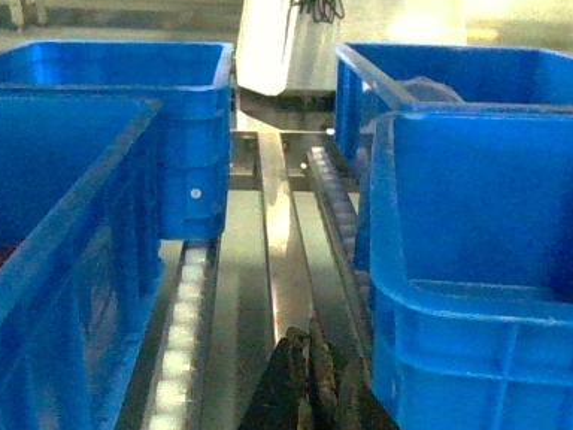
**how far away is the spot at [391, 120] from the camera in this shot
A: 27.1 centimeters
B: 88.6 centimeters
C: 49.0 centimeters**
C

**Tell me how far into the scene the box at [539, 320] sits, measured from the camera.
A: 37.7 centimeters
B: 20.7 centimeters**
B

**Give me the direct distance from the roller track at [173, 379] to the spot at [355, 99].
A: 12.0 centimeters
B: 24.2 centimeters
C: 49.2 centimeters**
C

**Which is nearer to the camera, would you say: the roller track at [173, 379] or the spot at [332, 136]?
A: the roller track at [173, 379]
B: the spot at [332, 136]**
A

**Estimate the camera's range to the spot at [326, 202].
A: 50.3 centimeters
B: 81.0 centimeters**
B

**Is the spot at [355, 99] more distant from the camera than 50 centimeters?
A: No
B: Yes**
B

